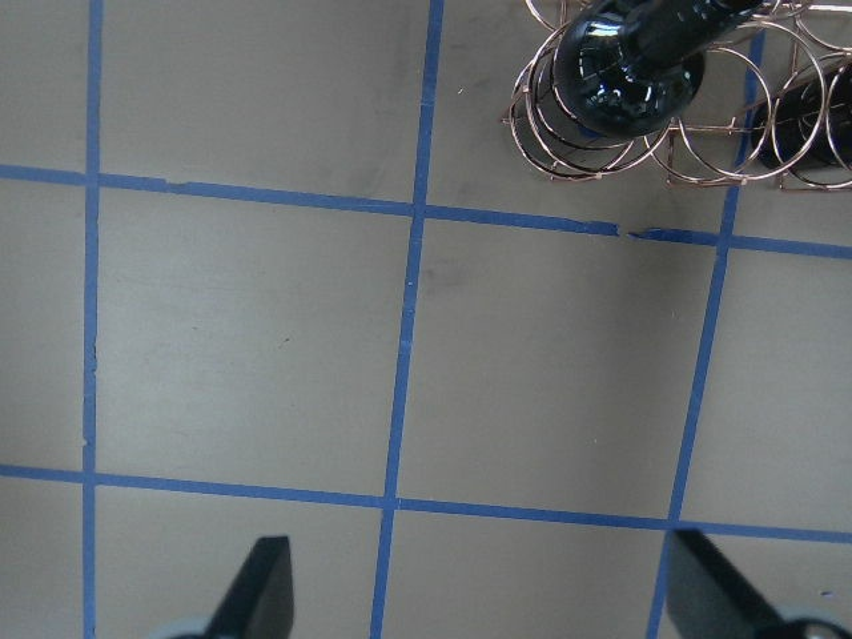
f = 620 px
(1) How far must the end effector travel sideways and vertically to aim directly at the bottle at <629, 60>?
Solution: 8 cm right, 16 cm up
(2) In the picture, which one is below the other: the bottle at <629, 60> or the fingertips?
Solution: The fingertips
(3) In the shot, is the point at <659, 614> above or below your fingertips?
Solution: Below
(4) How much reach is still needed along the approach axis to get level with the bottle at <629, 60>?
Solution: About 13 cm
